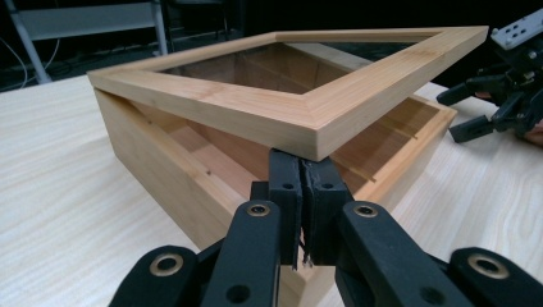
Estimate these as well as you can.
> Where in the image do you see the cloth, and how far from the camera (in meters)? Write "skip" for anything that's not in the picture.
skip
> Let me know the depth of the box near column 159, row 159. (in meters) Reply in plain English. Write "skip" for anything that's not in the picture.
Roughly 0.185 m from the viewpoint.
